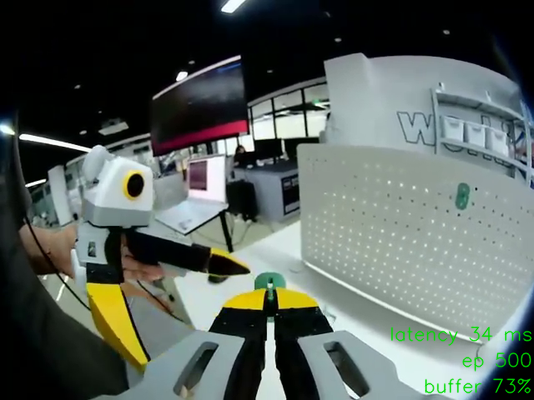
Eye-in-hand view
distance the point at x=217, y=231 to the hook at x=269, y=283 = 105.2 inches
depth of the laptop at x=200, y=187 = 34.6 inches
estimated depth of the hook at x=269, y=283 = 4.9 inches
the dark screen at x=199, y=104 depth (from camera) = 23.8 inches
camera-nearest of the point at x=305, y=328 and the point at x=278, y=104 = The point at x=305, y=328
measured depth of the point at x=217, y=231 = 104.4 inches
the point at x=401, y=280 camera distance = 11.3 inches
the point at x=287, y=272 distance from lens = 20.6 inches
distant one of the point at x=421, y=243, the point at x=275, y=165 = The point at x=275, y=165
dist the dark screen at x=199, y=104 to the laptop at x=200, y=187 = 17.0 inches
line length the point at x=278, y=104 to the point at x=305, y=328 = 192.6 inches
